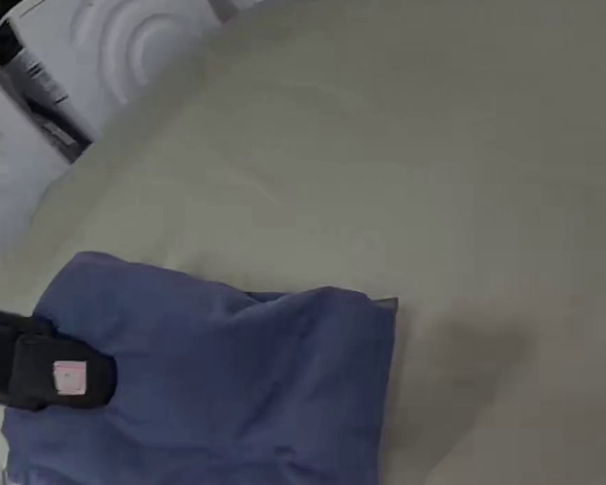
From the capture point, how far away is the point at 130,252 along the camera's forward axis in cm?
37.5

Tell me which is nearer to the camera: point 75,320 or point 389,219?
point 75,320

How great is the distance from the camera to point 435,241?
25.6cm

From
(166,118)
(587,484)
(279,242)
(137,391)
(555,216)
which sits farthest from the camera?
(166,118)

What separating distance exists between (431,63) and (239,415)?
1.401ft

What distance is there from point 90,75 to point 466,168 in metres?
0.834

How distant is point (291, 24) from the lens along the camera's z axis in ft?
2.350

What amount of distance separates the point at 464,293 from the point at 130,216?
35.9cm

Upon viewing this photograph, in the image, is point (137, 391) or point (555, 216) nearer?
point (137, 391)

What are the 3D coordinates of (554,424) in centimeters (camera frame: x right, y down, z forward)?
(12.9, 8.3, 15.7)

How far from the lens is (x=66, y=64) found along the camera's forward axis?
72.1 cm

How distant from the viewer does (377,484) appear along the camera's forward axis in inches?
6.56

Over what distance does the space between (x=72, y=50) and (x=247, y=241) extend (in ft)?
2.474

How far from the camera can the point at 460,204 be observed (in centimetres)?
27.0

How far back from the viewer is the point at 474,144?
0.308 m

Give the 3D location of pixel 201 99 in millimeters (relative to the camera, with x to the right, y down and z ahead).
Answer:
(-151, -224, 578)

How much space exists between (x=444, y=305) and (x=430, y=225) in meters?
0.065

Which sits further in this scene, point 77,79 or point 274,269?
point 77,79

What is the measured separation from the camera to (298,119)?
421 mm

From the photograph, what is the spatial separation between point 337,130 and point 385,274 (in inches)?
7.34

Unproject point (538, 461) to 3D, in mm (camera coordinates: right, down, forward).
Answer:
(117, 99, 148)

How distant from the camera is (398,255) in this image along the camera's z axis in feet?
0.848

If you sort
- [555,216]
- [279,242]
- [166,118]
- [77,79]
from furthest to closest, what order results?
[77,79] → [166,118] → [279,242] → [555,216]
